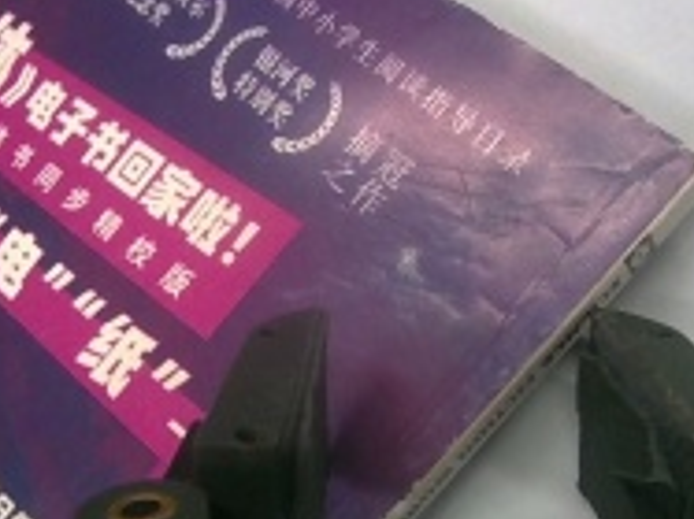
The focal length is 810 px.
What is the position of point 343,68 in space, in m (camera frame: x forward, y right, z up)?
(0.130, 0.000, 0.030)

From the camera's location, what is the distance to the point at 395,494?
10.5 centimetres

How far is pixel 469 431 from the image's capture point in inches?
4.12

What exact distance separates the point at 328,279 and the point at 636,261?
0.04 metres

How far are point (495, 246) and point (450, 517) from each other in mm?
39

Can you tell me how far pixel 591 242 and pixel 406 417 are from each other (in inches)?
1.25

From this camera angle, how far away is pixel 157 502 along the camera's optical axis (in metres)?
0.07

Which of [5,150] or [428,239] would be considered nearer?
[428,239]

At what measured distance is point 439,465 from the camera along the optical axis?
105mm

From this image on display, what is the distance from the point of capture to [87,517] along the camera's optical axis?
67 mm

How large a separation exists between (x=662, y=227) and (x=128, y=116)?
94 mm

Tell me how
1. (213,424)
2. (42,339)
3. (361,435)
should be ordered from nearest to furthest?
(213,424) → (361,435) → (42,339)

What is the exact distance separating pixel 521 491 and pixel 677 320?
0.103 feet

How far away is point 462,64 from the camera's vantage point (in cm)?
12.0

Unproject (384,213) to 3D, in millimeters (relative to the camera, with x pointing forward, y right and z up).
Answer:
(118, 6, 7)

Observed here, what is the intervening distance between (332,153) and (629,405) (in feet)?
0.21

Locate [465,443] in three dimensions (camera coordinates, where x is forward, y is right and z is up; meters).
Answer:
(0.106, 0.016, -0.025)

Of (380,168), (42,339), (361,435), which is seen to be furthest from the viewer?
(42,339)

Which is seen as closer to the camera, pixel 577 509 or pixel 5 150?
pixel 577 509

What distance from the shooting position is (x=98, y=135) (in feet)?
0.49

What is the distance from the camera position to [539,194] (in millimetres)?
109

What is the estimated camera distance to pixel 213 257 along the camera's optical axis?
130 millimetres

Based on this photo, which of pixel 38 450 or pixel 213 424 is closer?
pixel 213 424
